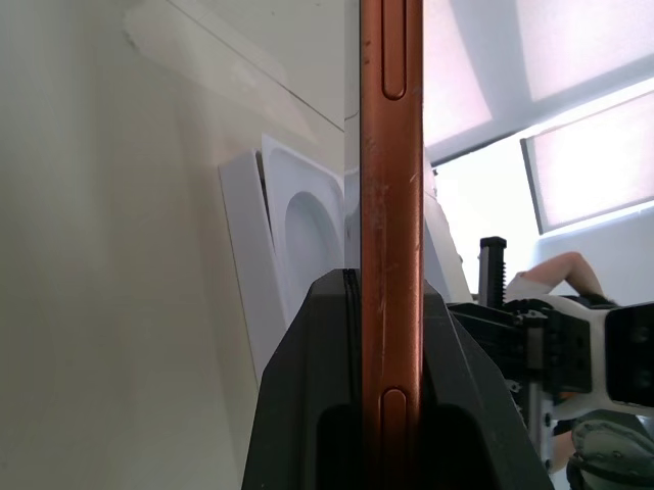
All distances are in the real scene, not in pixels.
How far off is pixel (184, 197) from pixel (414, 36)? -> 14.1 centimetres.
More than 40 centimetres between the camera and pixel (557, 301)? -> No.
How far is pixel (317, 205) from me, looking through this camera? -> 26.9 centimetres.
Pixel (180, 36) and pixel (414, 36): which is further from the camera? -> Pixel (180, 36).
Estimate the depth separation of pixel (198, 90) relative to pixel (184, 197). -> 3.4 centimetres.
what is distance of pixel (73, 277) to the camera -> 12.3 centimetres.
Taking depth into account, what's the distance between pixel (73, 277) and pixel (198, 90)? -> 13.1 centimetres.
